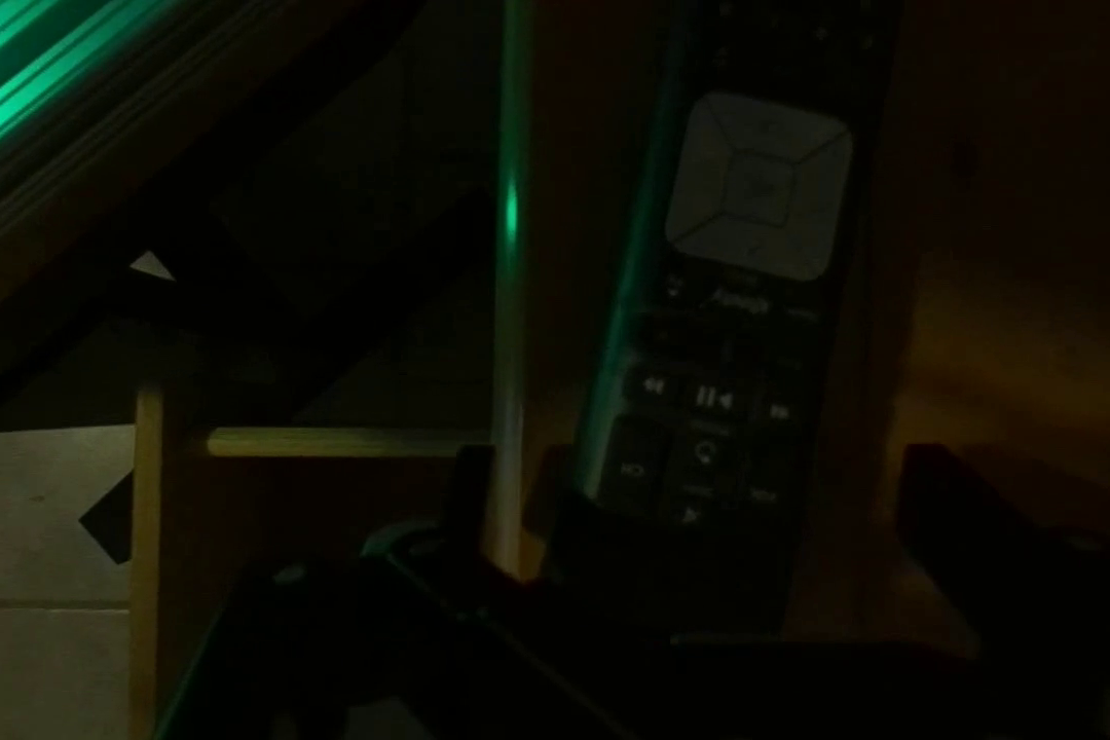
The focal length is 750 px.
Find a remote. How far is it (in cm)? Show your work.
Location: (694, 448)
Edge pixels: (619, 282), (835, 327)
Apparent size = √((835 − 619)² + (327 − 282)²) = 221 px
True size ≈ 4.5 cm
Distance from the camera = focal length × true size / apparent size = 750 × 4.5 / 221 = 15.3 cm
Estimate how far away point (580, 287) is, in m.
0.179
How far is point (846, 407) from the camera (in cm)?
18.3
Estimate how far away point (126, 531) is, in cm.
89.0
